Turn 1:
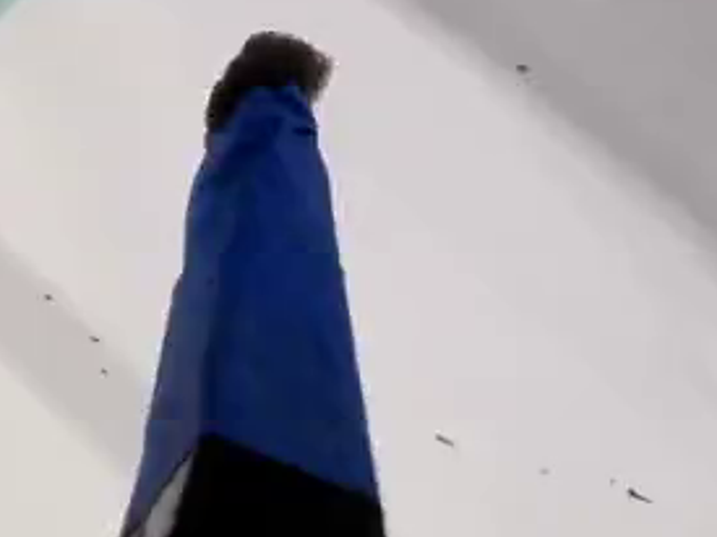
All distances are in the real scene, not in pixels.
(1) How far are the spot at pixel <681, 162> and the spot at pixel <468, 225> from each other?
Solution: ~1.5 inches
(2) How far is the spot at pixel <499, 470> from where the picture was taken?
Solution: ~10.1 inches
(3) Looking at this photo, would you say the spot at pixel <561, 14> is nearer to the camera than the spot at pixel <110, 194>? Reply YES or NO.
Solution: YES
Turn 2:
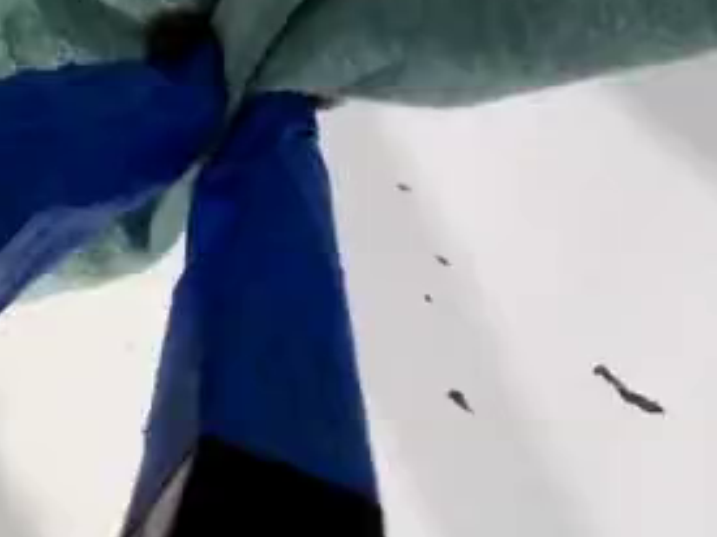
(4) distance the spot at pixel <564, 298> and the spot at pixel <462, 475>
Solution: ~2.0 inches
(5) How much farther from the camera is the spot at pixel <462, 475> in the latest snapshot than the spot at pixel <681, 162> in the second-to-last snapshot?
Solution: 1.6 inches
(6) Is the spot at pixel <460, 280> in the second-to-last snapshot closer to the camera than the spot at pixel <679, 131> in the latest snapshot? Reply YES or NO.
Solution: NO
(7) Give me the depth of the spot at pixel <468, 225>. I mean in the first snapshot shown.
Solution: ~8.8 inches
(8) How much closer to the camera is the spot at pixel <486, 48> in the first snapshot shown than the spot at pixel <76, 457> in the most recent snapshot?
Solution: 4.2 inches
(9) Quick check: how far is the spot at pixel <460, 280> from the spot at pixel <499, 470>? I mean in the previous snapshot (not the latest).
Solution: ~1.8 inches
